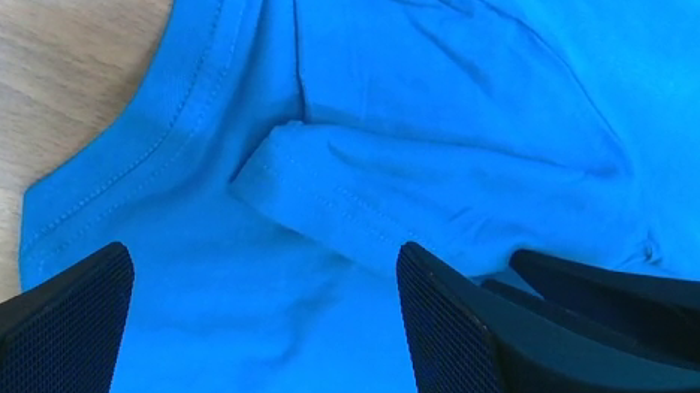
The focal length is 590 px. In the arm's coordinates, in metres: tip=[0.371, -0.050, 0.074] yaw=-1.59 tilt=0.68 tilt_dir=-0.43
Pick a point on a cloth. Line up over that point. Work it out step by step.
Cloth: at (433, 42)
Going straight down, the gripper lands at: (215, 185)
Gap right in the image: about 0.082 m
Gap up in the image: about 0.048 m
Image right, in the arm's axes = (cos(yaw), sin(yaw)) = (cos(-1.59), sin(-1.59)) = (-0.019, -1.000)
Image up, in the arm's axes = (-sin(yaw), cos(yaw)) = (1.000, -0.019)
Move = gap right * image right + gap up * image up = 0.082 * (-0.019, -1.000) + 0.048 * (1.000, -0.019) = (0.046, -0.083) m
Target = tip + move = (0.371, -0.050) + (0.046, -0.083) = (0.417, -0.133) m
Distance to move = sqrt(0.046^2 + (-0.083)^2) = 0.095 m
Lined up before the move (within 0.02 m)? 0.095 >= 0.02, so no
